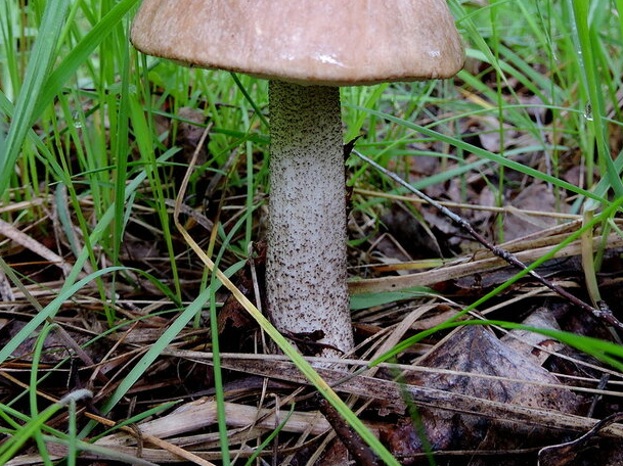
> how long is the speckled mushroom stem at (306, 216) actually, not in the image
A ruler laid along the speckled mushroom stem at (306, 216) would read about 8.1 cm.
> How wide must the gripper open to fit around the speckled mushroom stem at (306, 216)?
A grasp on the speckled mushroom stem at (306, 216) requires a jaw opening of about 2.3 cm.
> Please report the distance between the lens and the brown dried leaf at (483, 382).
The camera is separated from the brown dried leaf at (483, 382) by 20.4 cm.
